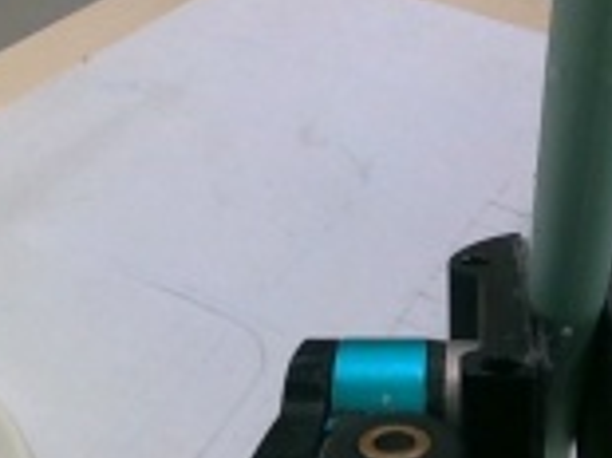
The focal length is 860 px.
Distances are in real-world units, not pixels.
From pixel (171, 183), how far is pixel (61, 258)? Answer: 0.069 m
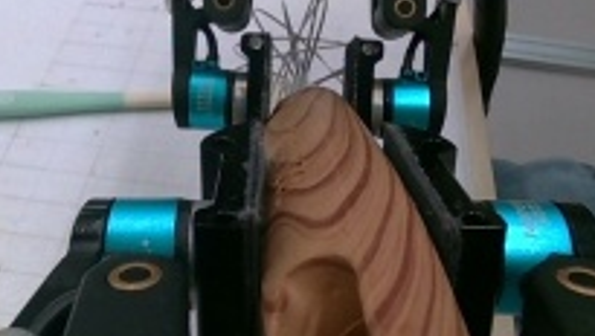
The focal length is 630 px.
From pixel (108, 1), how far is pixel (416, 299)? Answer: 0.376 m
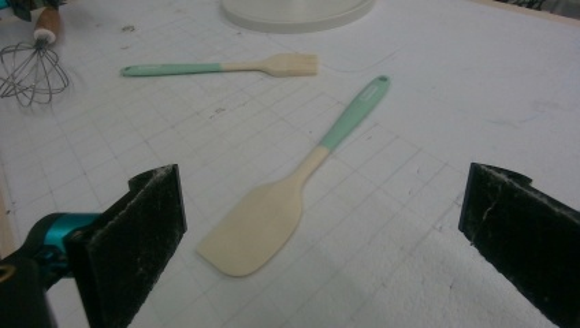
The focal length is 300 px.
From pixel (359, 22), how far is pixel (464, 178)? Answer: 0.239 m
